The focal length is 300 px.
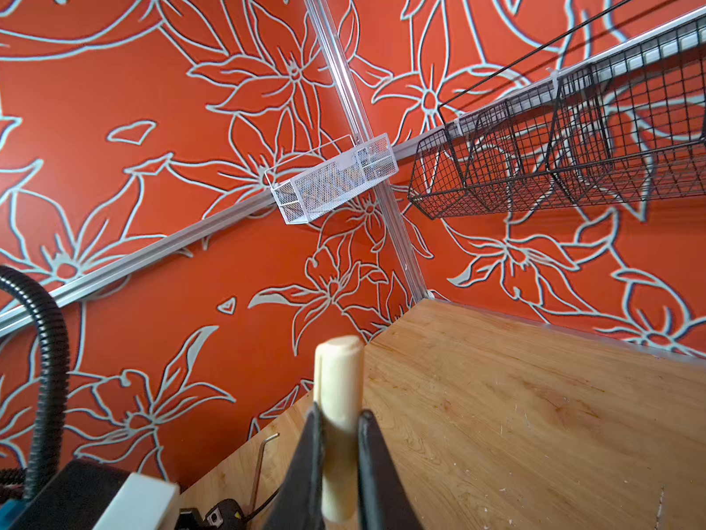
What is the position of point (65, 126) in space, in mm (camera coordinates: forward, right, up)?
(497, -510, 230)

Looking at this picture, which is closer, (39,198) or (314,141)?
(39,198)

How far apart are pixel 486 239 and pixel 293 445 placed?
1.829ft

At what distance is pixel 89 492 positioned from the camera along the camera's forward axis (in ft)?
0.360

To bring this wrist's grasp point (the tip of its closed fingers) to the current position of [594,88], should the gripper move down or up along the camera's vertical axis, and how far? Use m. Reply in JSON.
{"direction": "up", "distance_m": 0.253}

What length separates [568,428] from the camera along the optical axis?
0.416 m

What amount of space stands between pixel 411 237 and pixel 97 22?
31.37 inches

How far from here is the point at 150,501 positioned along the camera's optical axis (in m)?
0.113

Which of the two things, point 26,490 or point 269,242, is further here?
point 269,242

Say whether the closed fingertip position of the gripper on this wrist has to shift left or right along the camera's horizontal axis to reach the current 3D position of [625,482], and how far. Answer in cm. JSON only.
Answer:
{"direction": "right", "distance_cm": 30.4}

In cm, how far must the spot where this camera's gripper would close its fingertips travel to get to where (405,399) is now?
52.0

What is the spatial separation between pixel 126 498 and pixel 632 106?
0.572 metres

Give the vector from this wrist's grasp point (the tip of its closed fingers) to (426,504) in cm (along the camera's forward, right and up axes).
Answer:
(30.6, 10.1, -24.6)

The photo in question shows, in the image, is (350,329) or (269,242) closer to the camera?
(269,242)

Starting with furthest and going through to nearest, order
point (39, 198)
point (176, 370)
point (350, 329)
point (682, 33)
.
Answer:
1. point (350, 329)
2. point (176, 370)
3. point (39, 198)
4. point (682, 33)

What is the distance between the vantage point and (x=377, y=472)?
69mm

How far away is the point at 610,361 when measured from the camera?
47.6 cm

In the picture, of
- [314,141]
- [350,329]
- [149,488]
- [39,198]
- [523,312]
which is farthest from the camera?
[350,329]

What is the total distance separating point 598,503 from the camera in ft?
1.107

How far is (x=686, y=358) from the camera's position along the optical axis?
1.462 ft

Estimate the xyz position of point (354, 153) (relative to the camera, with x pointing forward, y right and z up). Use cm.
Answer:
(60.5, 0.2, 21.6)

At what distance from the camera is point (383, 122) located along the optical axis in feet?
2.375

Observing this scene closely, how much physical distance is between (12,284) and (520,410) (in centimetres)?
56.3

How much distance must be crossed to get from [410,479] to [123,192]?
676mm

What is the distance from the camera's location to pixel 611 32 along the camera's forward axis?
0.359 meters

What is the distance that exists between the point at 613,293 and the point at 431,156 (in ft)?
1.307

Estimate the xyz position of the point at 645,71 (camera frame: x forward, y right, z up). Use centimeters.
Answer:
(35.1, 33.7, 21.0)
